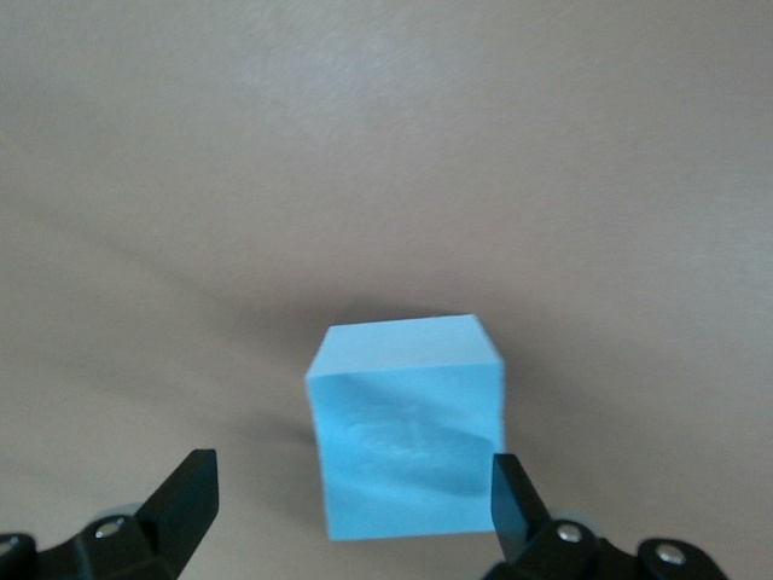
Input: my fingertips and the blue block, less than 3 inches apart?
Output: Yes.
